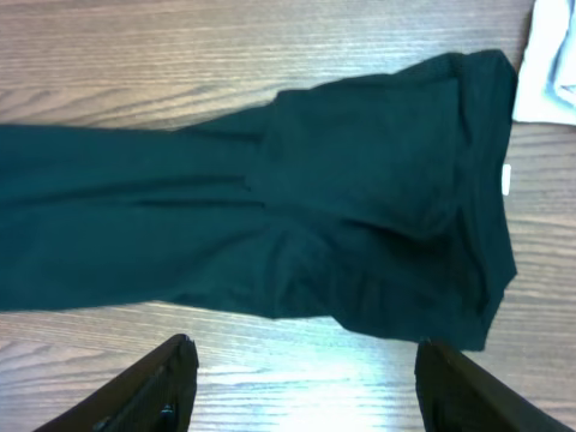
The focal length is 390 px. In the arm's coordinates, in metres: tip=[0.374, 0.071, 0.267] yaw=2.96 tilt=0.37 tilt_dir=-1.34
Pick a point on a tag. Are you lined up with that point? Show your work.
Tag: pixel (505, 178)
Where the gripper would land: (351, 226)
Offset right in the picture ≈ 0.134 m
Offset up in the picture ≈ 0.045 m
Picture right, in the arm's axes = (cos(yaw), sin(yaw)) = (cos(2.96), sin(2.96)) = (-0.984, 0.181)
Picture up, in the arm's axes = (-sin(yaw), cos(yaw)) = (-0.181, -0.984)
Move = offset right × picture right + offset up × picture up = 0.134 × (-0.984, 0.181) + 0.045 × (-0.181, -0.984) = (-0.140, -0.020) m
Target = tip + move = (0.374, 0.071) + (-0.140, -0.020) = (0.234, 0.051) m
Length of the move = √((-0.140)² + (-0.020)²) = 0.141 m
Lined up (within 0.02 m)? 0.141 ≥ 0.02, so no
